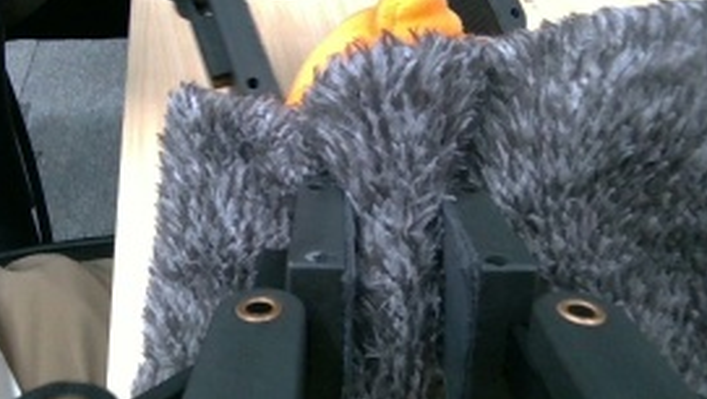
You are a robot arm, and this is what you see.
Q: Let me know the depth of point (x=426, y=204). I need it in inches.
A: 3.4
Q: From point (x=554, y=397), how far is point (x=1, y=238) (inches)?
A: 20.7
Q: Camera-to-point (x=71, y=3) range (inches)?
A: 46.9
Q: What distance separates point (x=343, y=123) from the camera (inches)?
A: 3.4
